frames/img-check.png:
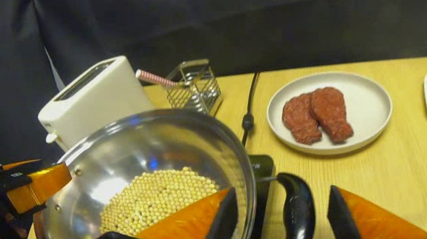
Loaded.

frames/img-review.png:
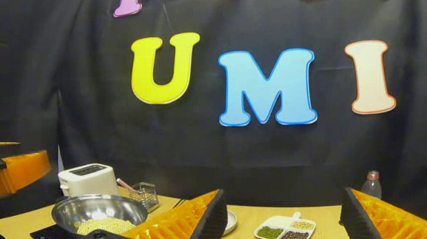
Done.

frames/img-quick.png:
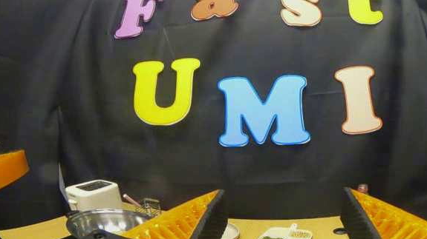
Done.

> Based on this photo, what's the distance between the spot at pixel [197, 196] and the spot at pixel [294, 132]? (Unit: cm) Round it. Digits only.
51
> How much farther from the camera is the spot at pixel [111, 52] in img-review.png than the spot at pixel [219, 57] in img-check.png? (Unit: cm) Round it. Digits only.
45
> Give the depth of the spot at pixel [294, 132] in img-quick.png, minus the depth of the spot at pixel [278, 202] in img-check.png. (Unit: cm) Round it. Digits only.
59
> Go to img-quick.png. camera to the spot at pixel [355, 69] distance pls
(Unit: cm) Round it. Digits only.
82
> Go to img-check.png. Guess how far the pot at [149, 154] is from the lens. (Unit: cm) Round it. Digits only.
30
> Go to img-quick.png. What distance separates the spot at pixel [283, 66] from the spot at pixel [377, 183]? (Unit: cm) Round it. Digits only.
69
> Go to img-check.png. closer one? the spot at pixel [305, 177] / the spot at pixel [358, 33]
spot at pixel [305, 177]
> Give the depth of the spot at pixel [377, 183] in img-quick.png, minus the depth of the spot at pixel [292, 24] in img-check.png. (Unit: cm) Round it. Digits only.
28
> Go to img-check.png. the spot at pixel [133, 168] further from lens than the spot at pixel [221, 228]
Yes
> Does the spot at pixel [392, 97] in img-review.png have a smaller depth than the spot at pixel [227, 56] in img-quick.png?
Yes
